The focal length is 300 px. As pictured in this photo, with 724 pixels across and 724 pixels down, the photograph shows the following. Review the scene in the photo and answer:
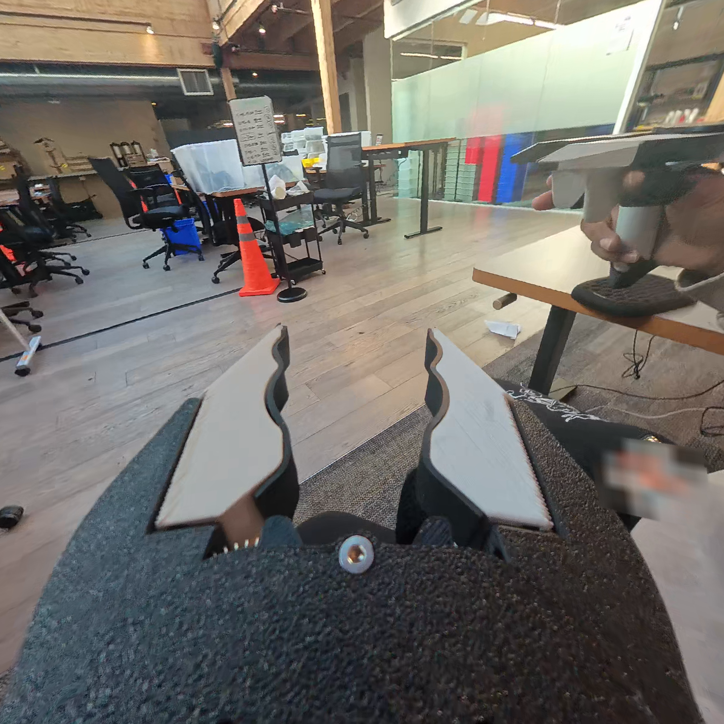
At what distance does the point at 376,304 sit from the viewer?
2212 mm

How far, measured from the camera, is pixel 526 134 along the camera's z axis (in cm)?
420.1

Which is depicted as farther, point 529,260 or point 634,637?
point 529,260

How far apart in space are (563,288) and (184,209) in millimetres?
4088

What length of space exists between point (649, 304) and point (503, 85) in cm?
529.4

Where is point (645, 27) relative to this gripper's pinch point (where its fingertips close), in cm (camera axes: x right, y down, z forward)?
(273.4, -321.5, 277.8)

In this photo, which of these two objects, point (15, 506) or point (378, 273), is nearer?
point (15, 506)

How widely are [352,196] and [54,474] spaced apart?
3.48 m

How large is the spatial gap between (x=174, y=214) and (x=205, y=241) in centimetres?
119.2

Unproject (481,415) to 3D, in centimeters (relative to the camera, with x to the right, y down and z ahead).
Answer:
(3.4, 1.5, 8.7)

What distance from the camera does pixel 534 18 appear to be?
3576 millimetres

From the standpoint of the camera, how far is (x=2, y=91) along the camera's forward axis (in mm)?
4782

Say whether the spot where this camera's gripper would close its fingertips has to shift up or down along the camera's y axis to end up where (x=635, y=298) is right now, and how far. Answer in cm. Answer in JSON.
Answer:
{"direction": "up", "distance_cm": 9.0}

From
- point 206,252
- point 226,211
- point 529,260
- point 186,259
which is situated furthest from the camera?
point 206,252

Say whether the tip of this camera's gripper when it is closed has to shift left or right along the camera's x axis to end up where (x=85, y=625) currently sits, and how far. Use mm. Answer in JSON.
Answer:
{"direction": "left", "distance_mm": 43}

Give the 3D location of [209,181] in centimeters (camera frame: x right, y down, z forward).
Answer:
(-119.5, -140.7, 237.4)

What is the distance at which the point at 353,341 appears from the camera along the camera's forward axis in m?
1.81

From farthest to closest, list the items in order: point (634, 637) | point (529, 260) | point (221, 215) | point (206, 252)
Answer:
point (206, 252) > point (221, 215) > point (529, 260) > point (634, 637)

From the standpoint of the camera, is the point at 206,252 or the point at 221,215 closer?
the point at 221,215

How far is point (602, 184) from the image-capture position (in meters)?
0.25

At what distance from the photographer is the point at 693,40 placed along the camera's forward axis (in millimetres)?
2841

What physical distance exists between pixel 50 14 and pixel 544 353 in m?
8.39

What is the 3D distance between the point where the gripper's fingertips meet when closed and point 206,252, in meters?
4.61

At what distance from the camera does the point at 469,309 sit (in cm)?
201.2

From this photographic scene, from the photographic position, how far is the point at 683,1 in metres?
2.80

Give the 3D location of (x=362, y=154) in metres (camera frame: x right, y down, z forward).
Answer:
(0.011, -2.460, 3.607)

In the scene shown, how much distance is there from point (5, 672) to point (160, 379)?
3.883 ft
